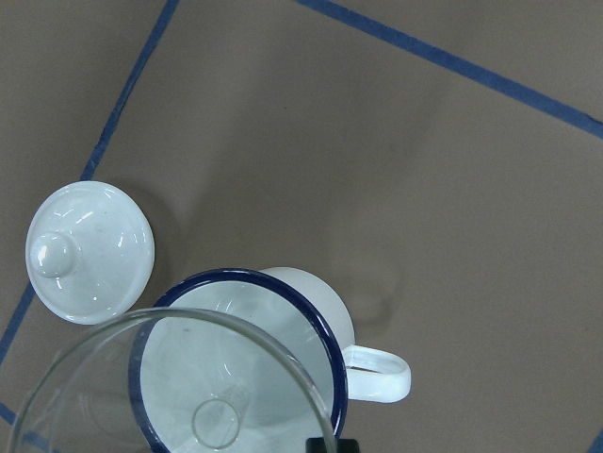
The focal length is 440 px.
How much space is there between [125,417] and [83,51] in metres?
0.28

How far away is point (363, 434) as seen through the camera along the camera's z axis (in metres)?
0.29

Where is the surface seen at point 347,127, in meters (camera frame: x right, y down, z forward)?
(0.030, -0.067, 0.292)

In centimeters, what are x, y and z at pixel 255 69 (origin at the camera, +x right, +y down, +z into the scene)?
(-3.2, -11.1, 30.6)

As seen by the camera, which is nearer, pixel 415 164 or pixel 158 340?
pixel 158 340

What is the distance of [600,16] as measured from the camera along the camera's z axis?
0.26 metres

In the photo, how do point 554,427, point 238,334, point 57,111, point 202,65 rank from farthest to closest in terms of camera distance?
point 57,111 → point 202,65 → point 554,427 → point 238,334

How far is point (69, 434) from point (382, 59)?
0.880 feet

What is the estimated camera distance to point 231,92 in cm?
31.0

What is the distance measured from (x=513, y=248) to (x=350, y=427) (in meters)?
0.15

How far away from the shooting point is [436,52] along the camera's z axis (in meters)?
0.28

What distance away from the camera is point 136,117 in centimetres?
32.7

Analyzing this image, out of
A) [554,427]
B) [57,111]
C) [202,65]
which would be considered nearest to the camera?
[554,427]

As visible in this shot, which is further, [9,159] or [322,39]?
[9,159]

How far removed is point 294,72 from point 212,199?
0.345 feet

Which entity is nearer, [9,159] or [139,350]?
[139,350]

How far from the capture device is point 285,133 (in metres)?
0.30

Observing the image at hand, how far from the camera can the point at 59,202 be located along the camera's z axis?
325 mm

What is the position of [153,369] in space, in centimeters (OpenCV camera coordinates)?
(-6.8, 6.4, 20.1)

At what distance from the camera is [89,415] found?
0.19 meters

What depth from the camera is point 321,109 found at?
0.29 meters

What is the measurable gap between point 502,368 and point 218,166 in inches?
9.01

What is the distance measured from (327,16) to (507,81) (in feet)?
0.41
